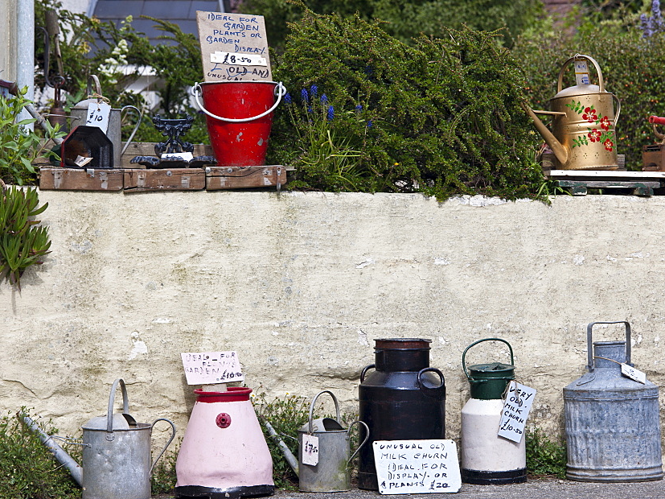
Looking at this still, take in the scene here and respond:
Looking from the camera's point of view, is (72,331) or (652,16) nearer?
(72,331)

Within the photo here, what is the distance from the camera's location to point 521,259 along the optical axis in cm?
1011

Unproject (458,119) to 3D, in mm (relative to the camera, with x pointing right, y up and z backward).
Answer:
(747, 769, -10252)

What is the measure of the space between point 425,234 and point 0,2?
3.61 meters

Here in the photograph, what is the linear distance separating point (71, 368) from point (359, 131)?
2244 millimetres

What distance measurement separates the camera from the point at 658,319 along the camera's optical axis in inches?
408

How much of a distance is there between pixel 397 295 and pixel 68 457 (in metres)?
2.13

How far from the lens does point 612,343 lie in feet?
32.0

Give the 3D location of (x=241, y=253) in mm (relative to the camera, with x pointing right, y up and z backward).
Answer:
(-503, -20, -9575)

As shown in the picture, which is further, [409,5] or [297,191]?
[409,5]

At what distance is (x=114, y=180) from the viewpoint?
367 inches

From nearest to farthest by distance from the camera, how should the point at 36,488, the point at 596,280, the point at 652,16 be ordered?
the point at 36,488
the point at 596,280
the point at 652,16

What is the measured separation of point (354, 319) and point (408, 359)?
69 cm

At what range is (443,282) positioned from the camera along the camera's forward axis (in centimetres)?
994

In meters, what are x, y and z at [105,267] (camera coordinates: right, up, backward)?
(-1.22, -0.10, -9.29)

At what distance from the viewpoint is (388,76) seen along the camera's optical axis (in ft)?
34.3

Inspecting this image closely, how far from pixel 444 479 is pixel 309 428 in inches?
29.8

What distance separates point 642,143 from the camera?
1445 cm

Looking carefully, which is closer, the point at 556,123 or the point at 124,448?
the point at 124,448

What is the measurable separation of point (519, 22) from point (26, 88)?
1419 centimetres

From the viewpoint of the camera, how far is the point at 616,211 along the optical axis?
33.8ft

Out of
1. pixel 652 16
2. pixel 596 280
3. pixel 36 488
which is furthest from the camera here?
pixel 652 16

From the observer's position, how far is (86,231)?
365 inches
